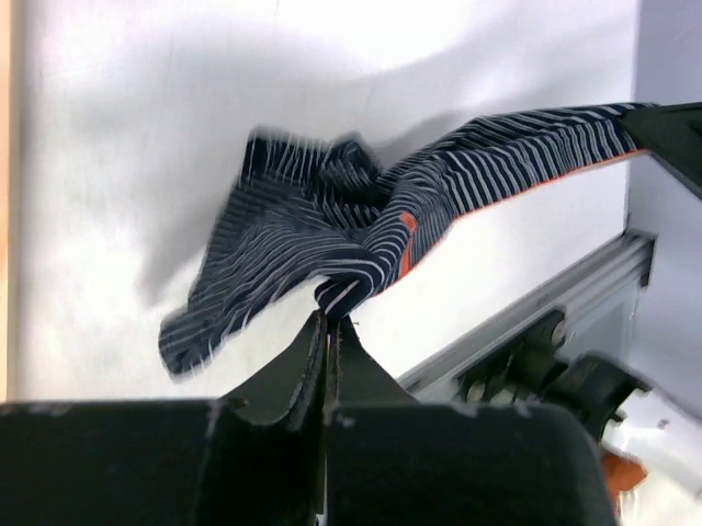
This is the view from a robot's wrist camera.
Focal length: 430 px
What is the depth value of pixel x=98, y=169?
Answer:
Close to 27.6 cm.
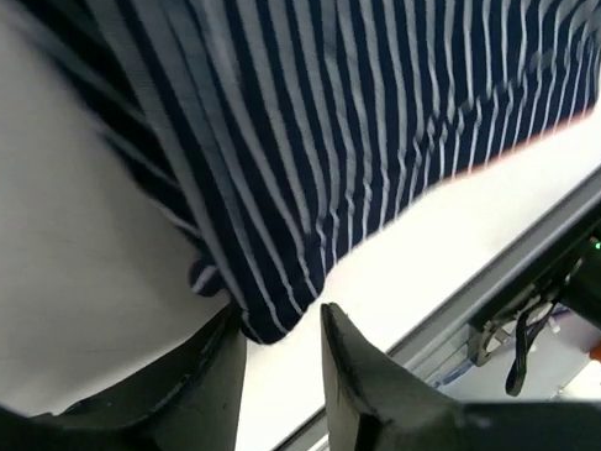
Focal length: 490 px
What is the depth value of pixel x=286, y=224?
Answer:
Close to 13.6 cm.
